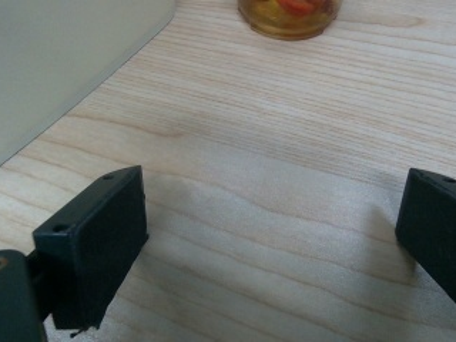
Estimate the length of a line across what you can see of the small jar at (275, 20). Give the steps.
True size ≈ 3.9 cm
Endpoints: (245, 20), (331, 20)
Size in pixels = 331 − 245 = 86 px
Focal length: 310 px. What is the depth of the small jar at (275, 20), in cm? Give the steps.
Distance from the camera = focal length × true size ÷ size in pixels = 310 × 3.9 ÷ 86 = 14.1 cm
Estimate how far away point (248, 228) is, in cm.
10.2
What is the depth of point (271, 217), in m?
0.104
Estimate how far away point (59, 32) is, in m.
0.112
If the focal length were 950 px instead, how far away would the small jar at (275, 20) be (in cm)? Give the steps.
Distance from the camera = focal length × true size ÷ size in pixels = 950 × 3.9 ÷ 86 = 43.1 cm
